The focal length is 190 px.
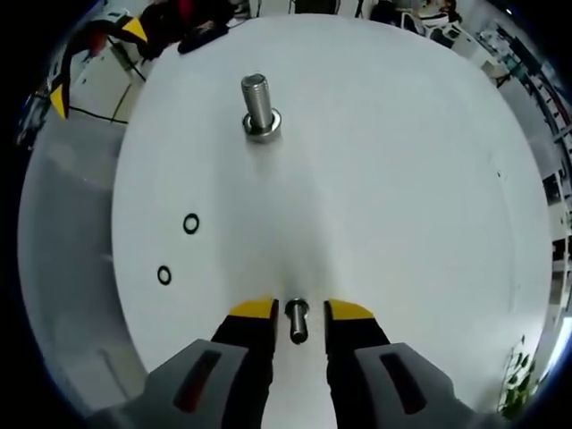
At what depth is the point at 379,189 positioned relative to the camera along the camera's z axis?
0.161 m

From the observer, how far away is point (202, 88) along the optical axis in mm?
189

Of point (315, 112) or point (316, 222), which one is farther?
point (315, 112)

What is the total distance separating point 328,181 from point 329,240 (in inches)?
2.01

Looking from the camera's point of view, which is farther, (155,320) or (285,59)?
(285,59)

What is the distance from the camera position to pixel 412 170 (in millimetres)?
166

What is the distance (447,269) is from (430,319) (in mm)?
56

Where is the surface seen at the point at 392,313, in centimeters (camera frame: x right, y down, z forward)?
(9.1, 8.6, 14.1)

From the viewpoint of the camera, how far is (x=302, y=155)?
0.548 feet

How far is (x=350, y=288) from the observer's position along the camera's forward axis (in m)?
0.146

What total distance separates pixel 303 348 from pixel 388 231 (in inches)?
4.97

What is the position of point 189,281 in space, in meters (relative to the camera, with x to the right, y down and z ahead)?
(-0.093, 0.056, 0.146)

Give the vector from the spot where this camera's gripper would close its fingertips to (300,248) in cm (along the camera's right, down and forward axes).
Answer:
(0.2, -3.8, 2.6)

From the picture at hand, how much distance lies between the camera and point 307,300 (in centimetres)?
14.4

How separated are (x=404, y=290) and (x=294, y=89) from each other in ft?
0.789

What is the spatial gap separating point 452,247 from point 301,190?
175mm

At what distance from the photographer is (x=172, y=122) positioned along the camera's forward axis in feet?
0.584

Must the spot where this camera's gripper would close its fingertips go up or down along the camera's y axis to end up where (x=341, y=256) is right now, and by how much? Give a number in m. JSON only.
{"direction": "up", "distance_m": 0.031}

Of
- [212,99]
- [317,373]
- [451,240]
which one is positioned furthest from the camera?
[212,99]

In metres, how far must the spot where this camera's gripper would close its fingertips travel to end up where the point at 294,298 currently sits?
0.019

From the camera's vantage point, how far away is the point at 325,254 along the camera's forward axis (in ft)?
0.495

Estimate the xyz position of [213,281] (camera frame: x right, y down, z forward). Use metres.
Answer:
(-0.068, 0.053, 0.146)

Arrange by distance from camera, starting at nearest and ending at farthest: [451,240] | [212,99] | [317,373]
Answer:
[317,373]
[451,240]
[212,99]

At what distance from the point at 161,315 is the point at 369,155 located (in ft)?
0.862

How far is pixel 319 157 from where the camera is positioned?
0.166 m

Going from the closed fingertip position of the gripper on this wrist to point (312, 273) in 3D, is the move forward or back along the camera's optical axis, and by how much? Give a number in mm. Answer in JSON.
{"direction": "forward", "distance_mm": 23}

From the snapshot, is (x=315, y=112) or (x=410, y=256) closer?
(x=410, y=256)
